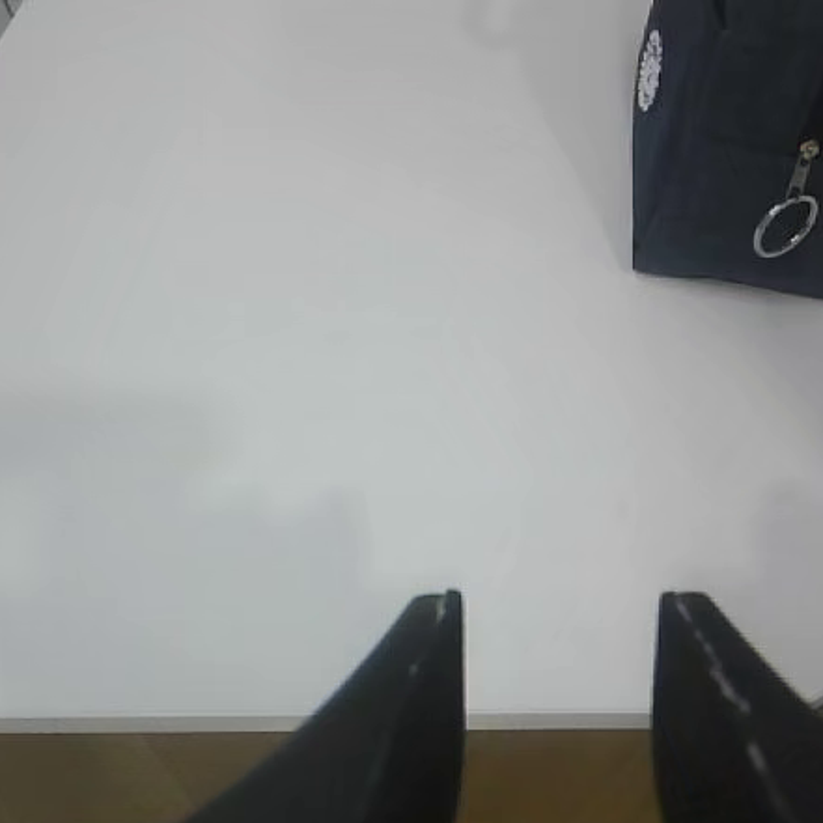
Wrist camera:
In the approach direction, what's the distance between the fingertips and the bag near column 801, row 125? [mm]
178
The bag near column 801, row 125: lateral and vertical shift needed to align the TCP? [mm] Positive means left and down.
(-70, -59)
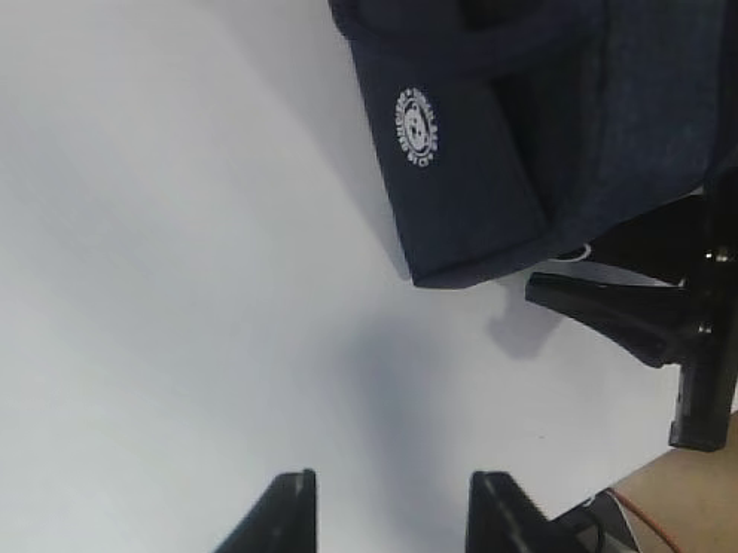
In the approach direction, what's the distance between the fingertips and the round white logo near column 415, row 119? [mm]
239
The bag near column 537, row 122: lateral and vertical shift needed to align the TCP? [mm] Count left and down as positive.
(-50, -53)
